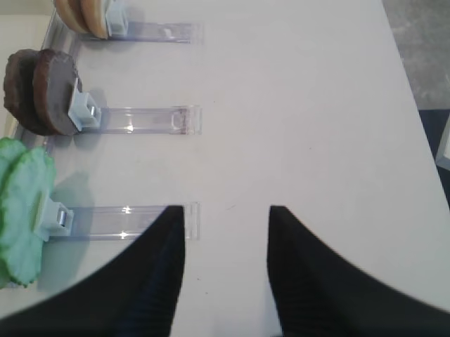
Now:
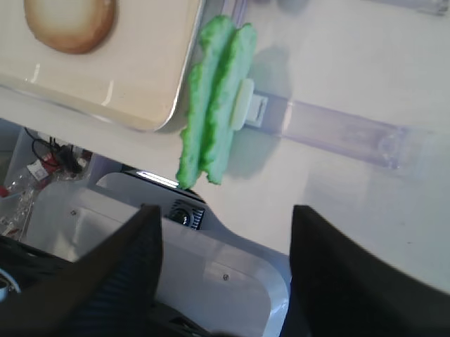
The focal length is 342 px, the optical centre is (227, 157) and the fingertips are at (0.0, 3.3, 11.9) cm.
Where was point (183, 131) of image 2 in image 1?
out of view
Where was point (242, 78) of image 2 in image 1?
[41, 190]
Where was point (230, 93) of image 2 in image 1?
[23, 190]
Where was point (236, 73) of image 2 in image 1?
[29, 177]
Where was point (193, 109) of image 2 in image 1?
out of view
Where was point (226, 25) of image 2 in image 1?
[17, 144]
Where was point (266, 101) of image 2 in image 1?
[71, 213]
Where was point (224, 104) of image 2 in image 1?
[15, 194]
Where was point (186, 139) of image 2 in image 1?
out of view
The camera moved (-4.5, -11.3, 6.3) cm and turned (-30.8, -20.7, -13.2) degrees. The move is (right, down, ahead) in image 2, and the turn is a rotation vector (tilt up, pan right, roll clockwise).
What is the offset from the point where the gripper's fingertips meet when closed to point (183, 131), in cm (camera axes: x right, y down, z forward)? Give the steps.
In image 1: out of view, so can't triangulate
Depth by eye ≈ 18.8 cm
Right of the camera = (x − centre x) × depth ÷ focal length = (183 − 227) × 18.8 ÷ 342 = -2.4 cm
Down from the camera = (y − centre y) × depth ÷ focal length = (131 − 157) × 18.8 ÷ 342 = -1.4 cm
From the fingertips = (right, down, depth) − fingertips = (-2.4, -1.4, 18.8) − (0.0, 3.3, 11.9) = (-2.4, -4.7, 6.9) cm
If I closed now, would that point be between the fingertips? no
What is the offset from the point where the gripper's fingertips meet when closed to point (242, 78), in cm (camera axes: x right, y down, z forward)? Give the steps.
In image 1: (41, 190)
Lens distortion: small
With the camera's turn undone = (41, 190) rotated by (30.8, 20.7, 13.2) degrees = (188, -29)
Disparity in y = -29 − 78 = -107 px
Pixels from centre = -29 − 157 = -186 px
Depth = (focal length × move down − pixels from centre × move ahead) ÷ disparity = (342 × (-11.3) − (-186) × 6.3) ÷ (-107) = (-3864.6 − (-1171.8)) ÷ (-107) = -2692.8 ÷ (-107) = 25.2 cm
Right of the camera = (x − centre x) × depth ÷ focal length = (242 − 227) × 25.2 ÷ 342 = 1.1 cm
Down from the camera = (y − centre y) × depth ÷ focal length = (78 − 157) × 25.2 ÷ 342 = -5.8 cm
From the fingertips = (right, down, depth) − fingertips = (1.1, -5.8, 25.2) − (0.0, 3.3, 11.9) = (1.1, -9.1, 13.3) cm
If I closed now, would that point be between the fingertips? no
